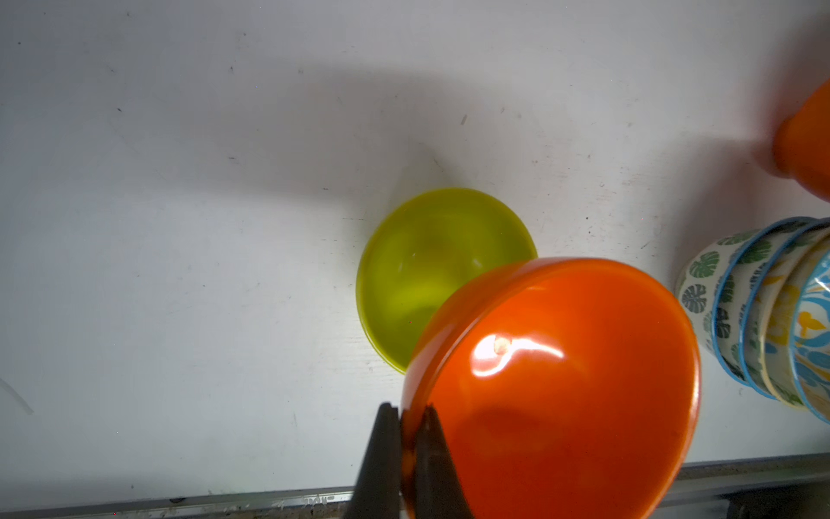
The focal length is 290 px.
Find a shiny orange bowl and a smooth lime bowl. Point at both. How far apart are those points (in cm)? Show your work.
Shiny orange bowl: at (554, 366), depth ≈ 13.9 cm
Smooth lime bowl: at (454, 233), depth ≈ 20.2 cm
Offset across the image ≈ 7.5 cm
Depth offset = 20.2 − 13.9 = 6.3 cm
Straight-line distance = √(offset across the image² + depth offset²) = √(7.5² + 6.3²) = 9.8 cm
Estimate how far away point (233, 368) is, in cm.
21.8
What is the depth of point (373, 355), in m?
0.232
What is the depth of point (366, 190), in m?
0.211
